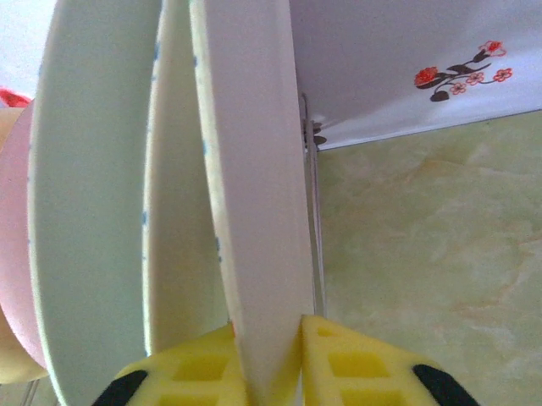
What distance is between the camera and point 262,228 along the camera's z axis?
2.70 inches

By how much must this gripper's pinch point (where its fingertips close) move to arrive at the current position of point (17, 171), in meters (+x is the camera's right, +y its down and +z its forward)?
(-0.116, -0.051, 0.052)

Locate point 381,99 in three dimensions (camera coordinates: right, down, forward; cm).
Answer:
(9.4, -9.1, 28.6)

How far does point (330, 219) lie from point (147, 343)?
240 mm

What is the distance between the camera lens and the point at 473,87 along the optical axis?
0.27 meters

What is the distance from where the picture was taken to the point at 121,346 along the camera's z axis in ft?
0.31

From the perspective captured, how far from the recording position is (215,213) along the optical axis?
0.06 m

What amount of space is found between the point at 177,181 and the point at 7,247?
0.391ft

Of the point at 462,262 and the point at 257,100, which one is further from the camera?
the point at 462,262

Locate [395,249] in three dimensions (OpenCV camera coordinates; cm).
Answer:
(9.7, 3.7, 26.0)

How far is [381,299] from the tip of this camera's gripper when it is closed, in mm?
175

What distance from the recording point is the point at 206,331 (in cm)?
8.1

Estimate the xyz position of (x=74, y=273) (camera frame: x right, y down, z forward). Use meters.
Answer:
(-0.050, 0.018, 0.082)

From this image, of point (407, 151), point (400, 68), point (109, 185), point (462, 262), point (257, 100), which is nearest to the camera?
point (257, 100)

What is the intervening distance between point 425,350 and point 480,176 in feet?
0.48

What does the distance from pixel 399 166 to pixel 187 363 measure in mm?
275

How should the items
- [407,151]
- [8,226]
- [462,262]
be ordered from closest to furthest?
[8,226] → [462,262] → [407,151]

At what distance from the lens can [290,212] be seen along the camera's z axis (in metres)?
0.08

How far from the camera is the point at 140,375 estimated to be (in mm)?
62

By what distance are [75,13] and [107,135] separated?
0.03 m

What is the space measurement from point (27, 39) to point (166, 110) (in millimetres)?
309

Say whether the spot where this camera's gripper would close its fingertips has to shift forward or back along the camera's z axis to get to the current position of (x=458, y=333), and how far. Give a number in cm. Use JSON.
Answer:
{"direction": "forward", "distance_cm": 12.2}

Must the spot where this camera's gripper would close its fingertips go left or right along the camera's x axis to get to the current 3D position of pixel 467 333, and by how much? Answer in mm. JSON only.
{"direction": "right", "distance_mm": 125}

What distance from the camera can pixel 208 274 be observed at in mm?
78

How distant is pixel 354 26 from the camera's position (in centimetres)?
23.8

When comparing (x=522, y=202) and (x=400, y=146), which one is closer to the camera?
(x=522, y=202)

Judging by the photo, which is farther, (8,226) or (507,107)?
(507,107)
